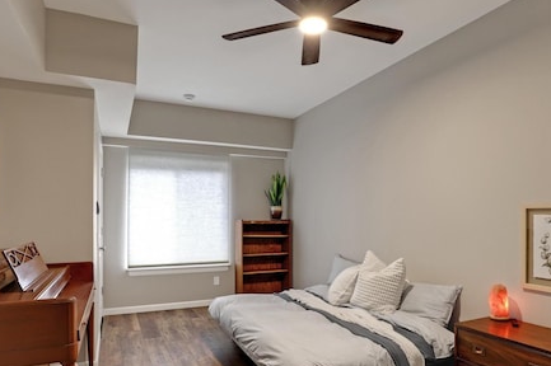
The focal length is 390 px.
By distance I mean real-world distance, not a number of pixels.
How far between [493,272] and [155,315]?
4056mm

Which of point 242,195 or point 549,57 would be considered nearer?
point 549,57

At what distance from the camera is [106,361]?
3384 millimetres

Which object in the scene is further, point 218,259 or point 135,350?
point 218,259

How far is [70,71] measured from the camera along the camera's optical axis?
293 cm

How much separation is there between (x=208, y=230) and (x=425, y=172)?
10.9 ft

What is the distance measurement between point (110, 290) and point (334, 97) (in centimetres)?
378

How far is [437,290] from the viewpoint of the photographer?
2.97 meters

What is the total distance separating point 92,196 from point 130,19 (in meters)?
1.39

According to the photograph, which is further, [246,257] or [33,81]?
[246,257]

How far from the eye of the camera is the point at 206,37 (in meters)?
3.25

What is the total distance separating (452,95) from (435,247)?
1.25m

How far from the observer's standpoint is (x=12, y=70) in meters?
2.90

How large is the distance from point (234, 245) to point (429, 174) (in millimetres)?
3231

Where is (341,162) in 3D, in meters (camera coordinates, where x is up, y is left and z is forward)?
(0.24, -0.79, 4.56)

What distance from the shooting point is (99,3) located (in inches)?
109

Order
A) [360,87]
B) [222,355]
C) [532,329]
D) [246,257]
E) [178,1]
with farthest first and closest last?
1. [246,257]
2. [360,87]
3. [222,355]
4. [178,1]
5. [532,329]

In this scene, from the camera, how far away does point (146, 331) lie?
170 inches

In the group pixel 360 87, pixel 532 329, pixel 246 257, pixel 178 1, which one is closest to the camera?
pixel 532 329

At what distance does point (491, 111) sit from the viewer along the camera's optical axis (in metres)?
2.80

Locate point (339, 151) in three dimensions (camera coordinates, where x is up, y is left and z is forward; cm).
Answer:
(36, -76, 462)

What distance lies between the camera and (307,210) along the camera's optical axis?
17.4ft

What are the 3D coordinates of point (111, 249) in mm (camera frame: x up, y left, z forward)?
(-890, 2144, 5141)
